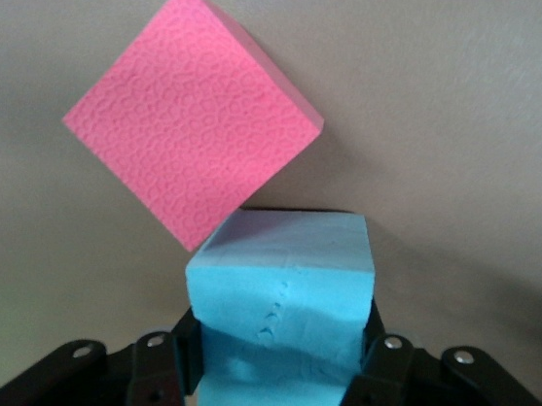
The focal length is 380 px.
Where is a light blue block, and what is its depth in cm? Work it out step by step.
Pixel: (280, 282)
Opposite edges: (193, 308), (369, 308)
Size in the image = 369 - 193 = 176 px
Physical size ~ 5.7 cm
Distance = focal length * physical size / size in the image = 380 * 5.7 / 176 = 12.3 cm
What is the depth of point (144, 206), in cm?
18.7
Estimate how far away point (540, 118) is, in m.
0.163
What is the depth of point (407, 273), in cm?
18.3
